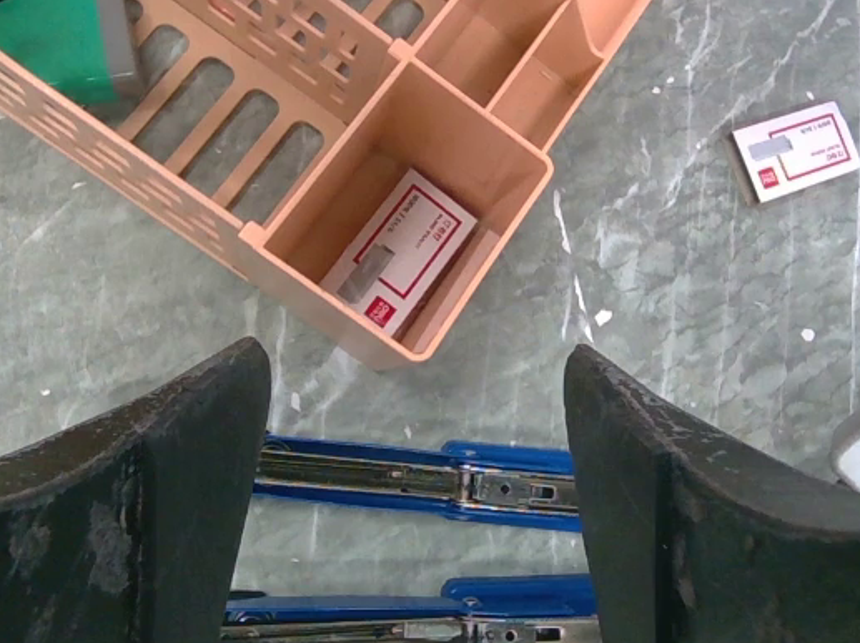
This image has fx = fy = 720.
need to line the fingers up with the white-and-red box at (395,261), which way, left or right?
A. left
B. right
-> A
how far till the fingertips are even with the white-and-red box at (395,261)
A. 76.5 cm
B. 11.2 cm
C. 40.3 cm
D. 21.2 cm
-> B
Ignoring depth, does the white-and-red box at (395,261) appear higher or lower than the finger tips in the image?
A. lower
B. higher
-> B
